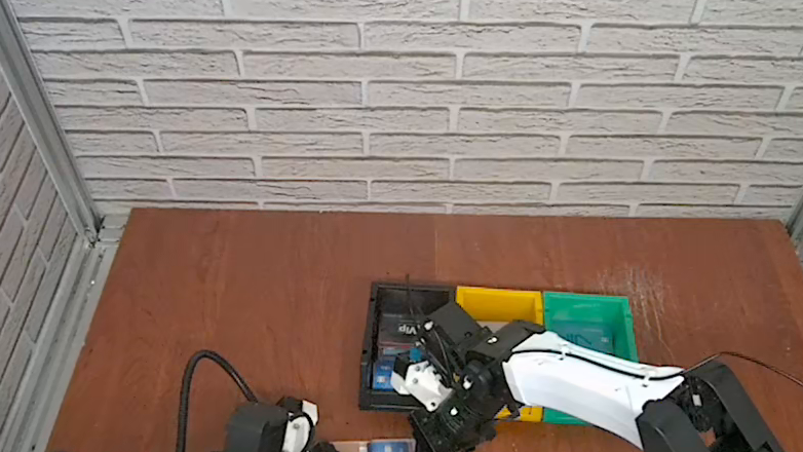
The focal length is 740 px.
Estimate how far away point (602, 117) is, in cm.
114.1
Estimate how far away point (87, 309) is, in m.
1.138
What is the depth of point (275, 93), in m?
1.099
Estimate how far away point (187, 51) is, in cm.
104.2
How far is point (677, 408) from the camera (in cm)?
56.9
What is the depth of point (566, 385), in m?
0.672
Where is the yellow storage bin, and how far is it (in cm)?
(517, 305), 104.3 cm
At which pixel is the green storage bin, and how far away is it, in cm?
(599, 319), 118.6 cm
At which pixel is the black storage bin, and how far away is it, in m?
(395, 313), 1.096 m
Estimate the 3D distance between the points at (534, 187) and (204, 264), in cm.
55.1
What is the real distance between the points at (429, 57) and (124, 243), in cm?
57.3
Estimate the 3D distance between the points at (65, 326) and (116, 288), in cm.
9.4
